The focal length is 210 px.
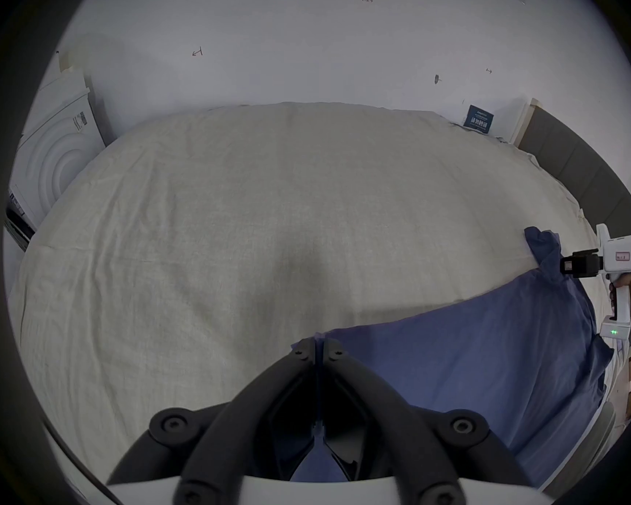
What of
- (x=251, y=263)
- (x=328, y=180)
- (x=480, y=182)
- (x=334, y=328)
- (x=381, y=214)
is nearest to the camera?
(x=334, y=328)

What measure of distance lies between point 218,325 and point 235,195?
0.179 metres

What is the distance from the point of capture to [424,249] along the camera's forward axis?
22.9cm

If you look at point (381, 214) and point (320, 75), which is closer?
point (381, 214)

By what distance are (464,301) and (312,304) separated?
0.169 metres

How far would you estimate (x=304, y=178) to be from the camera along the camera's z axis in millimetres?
298

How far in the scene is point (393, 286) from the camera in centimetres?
20.1

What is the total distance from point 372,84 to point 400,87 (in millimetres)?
121

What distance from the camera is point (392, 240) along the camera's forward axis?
0.769 ft

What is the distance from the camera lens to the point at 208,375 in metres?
0.145

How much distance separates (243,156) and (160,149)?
28.5 centimetres

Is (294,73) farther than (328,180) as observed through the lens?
Yes

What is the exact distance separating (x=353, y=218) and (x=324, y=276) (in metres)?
0.091

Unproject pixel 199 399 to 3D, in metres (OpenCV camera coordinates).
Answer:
(-0.102, 0.127, 0.132)

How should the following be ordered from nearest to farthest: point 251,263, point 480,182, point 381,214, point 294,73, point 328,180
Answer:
1. point 251,263
2. point 381,214
3. point 328,180
4. point 480,182
5. point 294,73

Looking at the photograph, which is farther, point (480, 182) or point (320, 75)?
point (320, 75)

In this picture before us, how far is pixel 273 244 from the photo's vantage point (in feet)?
0.738

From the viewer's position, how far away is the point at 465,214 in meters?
0.274

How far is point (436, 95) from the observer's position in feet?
2.048

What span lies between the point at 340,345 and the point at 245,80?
0.927 meters

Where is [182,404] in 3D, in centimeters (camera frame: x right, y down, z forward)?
(-11.9, 13.5, 12.6)

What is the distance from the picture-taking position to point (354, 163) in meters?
0.332

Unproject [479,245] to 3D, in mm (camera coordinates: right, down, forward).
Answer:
(237, -9, 238)
